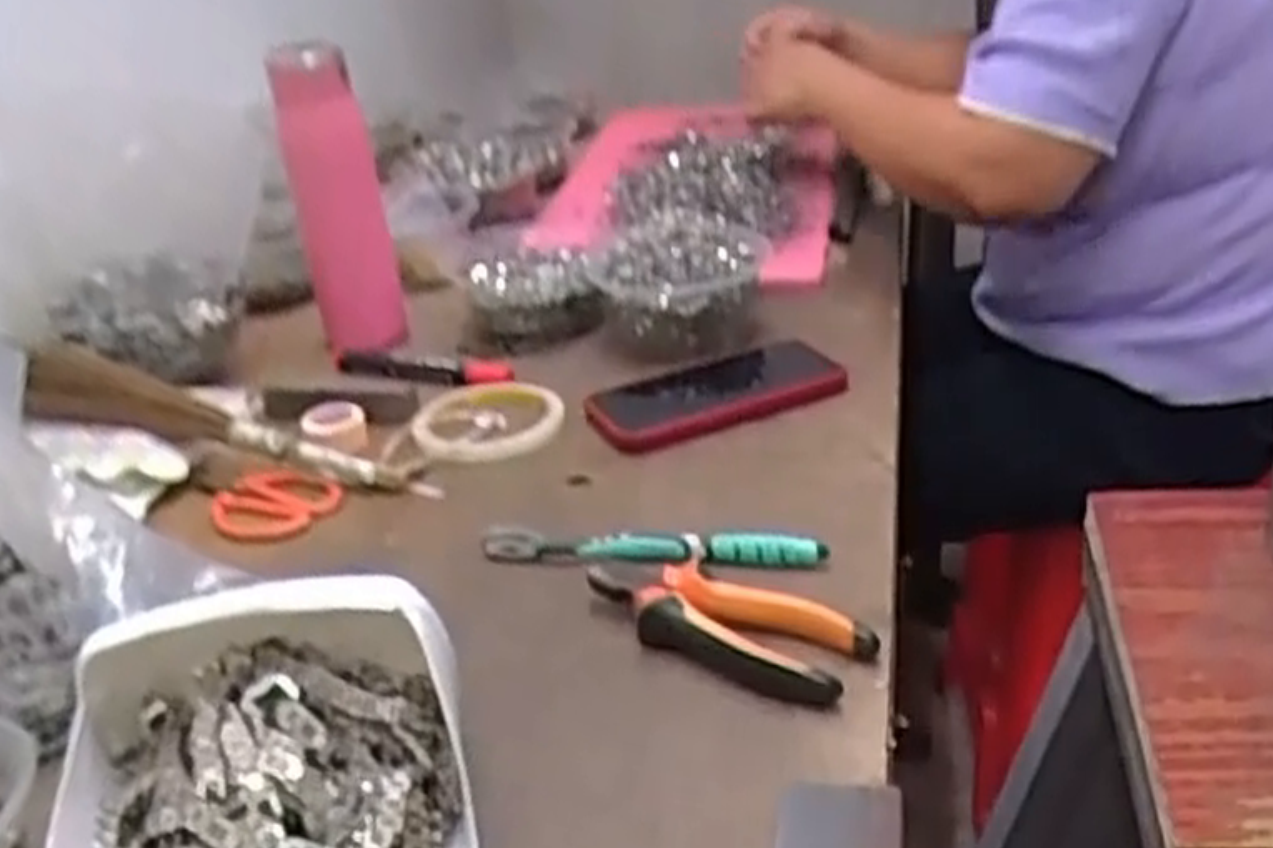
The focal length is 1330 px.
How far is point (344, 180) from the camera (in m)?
0.952
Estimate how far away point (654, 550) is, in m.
0.709
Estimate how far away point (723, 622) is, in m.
0.633
